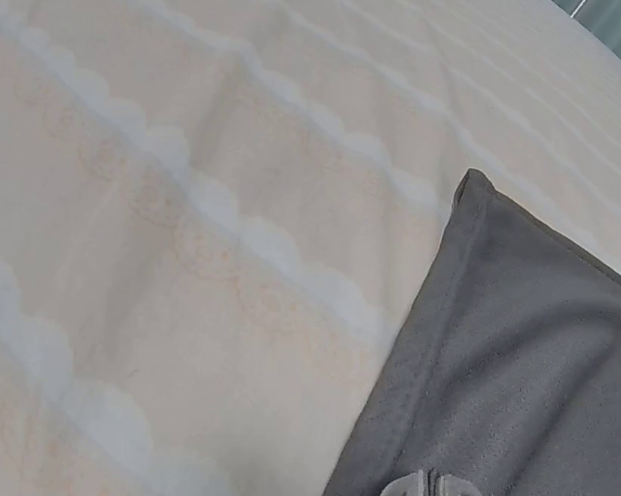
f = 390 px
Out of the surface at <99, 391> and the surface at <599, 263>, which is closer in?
the surface at <99, 391>
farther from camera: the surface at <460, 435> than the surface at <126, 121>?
no
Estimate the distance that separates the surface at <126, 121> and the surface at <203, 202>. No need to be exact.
around 0.05 m
